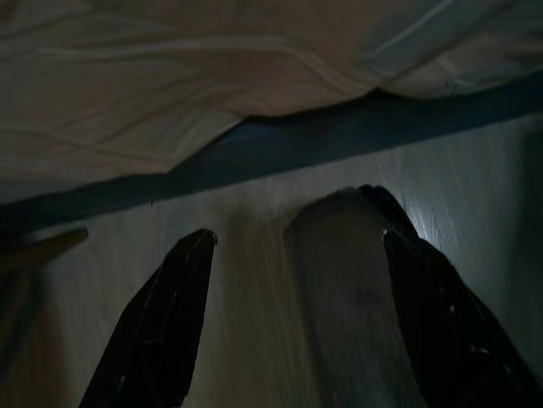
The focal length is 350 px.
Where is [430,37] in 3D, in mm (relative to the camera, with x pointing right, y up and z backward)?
(93, 99, -205)

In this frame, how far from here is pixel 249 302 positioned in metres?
0.474

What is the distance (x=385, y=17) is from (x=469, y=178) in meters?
0.326

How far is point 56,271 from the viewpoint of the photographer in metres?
0.542

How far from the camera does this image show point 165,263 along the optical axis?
86 mm

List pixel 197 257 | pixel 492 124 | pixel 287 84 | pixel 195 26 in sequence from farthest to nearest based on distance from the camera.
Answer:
pixel 492 124 > pixel 287 84 > pixel 195 26 > pixel 197 257

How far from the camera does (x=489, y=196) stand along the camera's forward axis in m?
0.430

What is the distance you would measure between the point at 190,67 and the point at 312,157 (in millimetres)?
274

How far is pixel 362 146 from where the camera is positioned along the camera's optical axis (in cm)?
44.7

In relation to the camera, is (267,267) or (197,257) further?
(267,267)

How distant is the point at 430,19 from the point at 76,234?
0.551 meters

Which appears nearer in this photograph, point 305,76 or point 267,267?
point 305,76

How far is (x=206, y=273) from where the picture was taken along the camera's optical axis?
0.102m

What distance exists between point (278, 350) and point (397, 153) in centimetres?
30.4

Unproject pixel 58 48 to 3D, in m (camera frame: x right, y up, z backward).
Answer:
(-0.106, 0.077, -0.170)

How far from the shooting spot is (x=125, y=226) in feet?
1.715

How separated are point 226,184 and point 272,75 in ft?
0.965

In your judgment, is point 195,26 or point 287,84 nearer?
point 195,26

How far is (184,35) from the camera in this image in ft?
0.575

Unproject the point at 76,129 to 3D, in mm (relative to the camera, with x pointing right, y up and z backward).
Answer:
(-139, 52, -241)

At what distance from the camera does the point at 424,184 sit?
1.463ft

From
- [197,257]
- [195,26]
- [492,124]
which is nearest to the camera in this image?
[197,257]

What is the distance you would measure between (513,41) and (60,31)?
10.48 inches
